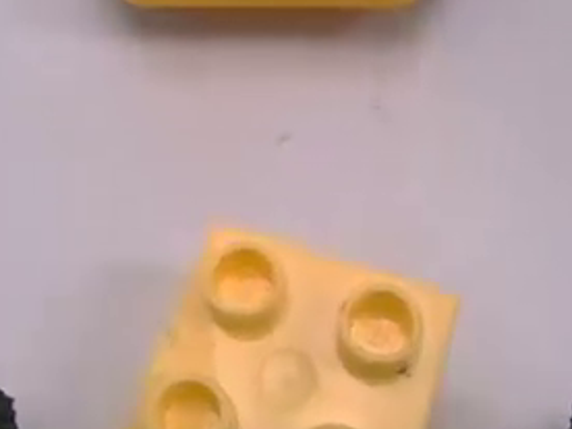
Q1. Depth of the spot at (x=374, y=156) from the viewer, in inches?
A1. 5.0 in

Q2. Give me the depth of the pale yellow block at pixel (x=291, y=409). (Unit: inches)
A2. 3.6 in

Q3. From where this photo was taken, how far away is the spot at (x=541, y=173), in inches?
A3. 4.9 in

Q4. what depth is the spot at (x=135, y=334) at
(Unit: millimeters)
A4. 118 mm

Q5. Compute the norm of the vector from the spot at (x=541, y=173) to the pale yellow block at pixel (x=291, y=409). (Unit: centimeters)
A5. 5.8 cm

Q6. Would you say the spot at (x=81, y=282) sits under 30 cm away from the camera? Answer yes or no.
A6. yes

